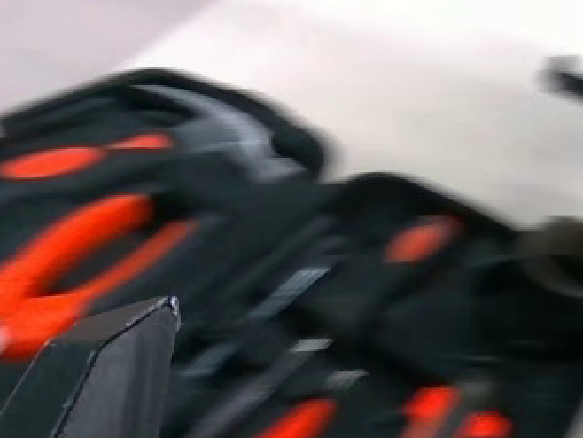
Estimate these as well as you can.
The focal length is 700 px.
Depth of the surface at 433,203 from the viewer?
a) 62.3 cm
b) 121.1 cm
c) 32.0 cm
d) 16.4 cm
c
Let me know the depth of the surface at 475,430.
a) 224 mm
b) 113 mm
a
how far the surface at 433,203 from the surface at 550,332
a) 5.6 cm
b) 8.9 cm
b
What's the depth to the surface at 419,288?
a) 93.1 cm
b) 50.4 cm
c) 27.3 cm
c
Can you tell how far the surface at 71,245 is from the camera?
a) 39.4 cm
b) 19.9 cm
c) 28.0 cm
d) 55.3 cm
c
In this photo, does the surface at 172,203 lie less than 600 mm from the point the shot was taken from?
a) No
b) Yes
b
